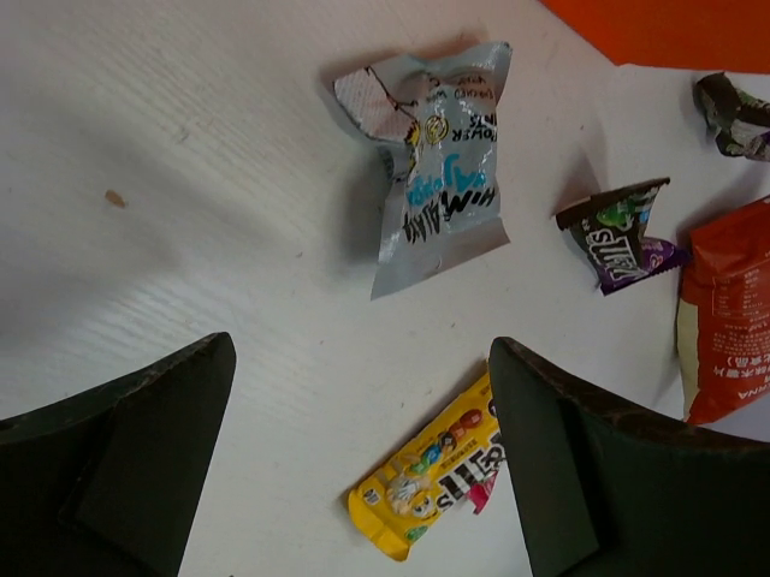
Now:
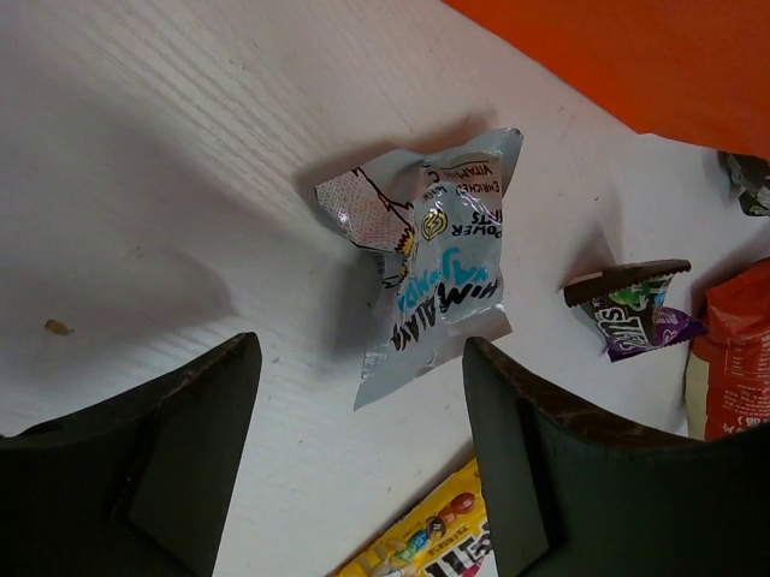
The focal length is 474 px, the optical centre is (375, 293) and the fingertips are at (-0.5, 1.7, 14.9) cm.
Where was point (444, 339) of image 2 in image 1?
[448, 247]
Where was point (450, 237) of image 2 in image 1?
[451, 143]
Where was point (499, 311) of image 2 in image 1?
[498, 221]
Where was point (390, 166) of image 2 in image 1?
[396, 72]
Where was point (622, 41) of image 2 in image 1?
out of view
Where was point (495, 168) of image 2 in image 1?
[488, 79]
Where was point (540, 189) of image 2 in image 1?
[529, 112]
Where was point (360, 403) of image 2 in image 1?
[376, 293]
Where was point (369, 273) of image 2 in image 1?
[379, 176]
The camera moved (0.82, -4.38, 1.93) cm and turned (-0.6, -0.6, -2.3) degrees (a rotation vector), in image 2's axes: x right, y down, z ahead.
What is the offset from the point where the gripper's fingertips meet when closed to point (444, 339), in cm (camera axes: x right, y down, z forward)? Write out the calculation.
Same point in image 1: (448, 247)
Lens distortion: small
Corrected for the turn = (448, 247) rotated by (0.6, 0.6, 2.3) degrees = (455, 245)
Shift in y = 245 − 339 = -94 px
Pixels from centre = 245 − 293 = -48 px
Depth = (focal length × move down − pixels from centre × move ahead) / shift = (474 × (-4.38) − (-48) × 1.93) / (-94) = (-2076.12 − (-92.64)) / (-94) = -1983.48 / (-94) = 21.1 cm
Right of the camera = (x − centre x) × depth / focal length = (444 − 375) × 21.1 / 474 = 3.1 cm
Down from the camera = (y − centre y) × depth / focal length = (339 − 293) × 21.1 / 474 = 2.0 cm
From the fingertips = (right, down, depth) − fingertips = (3.1, 2.0, 21.1) − (-0.5, 1.7, 14.9) = (3.6, 0.3, 6.2) cm
Between the fingers? no
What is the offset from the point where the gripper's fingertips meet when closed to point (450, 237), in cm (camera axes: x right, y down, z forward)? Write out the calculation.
Same point in image 1: (451, 143)
Lens distortion: small
Corrected for the turn = (451, 143) rotated by (0.6, 0.6, 2.3) degrees = (462, 141)
Shift in y = 141 − 237 = -96 px
Pixels from centre = 141 − 293 = -152 px
Depth = (focal length × move down − pixels from centre × move ahead) / shift = (474 × (-4.38) − (-152) × 1.93) / (-96) = (-2076.12 − (-293.36)) / (-96) = -1782.76 / (-96) = 18.6 cm
Right of the camera = (x − centre x) × depth / focal length = (450 − 375) × 18.6 / 474 = 2.9 cm
Down from the camera = (y − centre y) × depth / focal length = (237 − 293) × 18.6 / 474 = -2.2 cm
From the fingertips = (right, down, depth) − fingertips = (2.9, -2.2, 18.6) − (-0.5, 1.7, 14.9) = (3.4, -3.9, 3.7) cm
Between the fingers? no
